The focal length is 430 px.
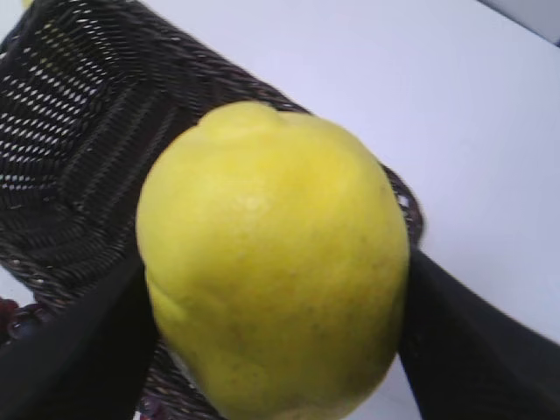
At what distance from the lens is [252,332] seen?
0.286 ft

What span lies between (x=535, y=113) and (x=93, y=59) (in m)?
0.35

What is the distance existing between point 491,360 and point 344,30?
1.078 ft

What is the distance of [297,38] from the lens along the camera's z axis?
14.12 inches

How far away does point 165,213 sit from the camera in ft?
0.29

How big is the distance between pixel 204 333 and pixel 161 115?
311 millimetres

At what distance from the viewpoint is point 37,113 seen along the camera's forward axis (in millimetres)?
337

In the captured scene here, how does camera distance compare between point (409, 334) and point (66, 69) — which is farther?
point (66, 69)

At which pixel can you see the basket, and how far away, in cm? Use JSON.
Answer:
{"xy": [80, 131], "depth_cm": 37.4}

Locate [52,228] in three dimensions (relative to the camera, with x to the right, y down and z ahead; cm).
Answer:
(-17.8, 2.7, 33.7)

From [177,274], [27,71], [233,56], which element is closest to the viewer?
[177,274]

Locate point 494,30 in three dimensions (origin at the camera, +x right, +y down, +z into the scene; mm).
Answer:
(166, -128, 339)

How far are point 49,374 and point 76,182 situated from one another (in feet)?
1.12

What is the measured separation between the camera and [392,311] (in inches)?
3.91

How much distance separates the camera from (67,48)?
334 mm

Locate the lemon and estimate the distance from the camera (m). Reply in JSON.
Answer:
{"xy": [272, 263], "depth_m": 0.082}

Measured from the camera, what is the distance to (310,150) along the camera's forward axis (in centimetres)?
8.9

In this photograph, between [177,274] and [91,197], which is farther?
[91,197]

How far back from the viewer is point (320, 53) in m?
0.35
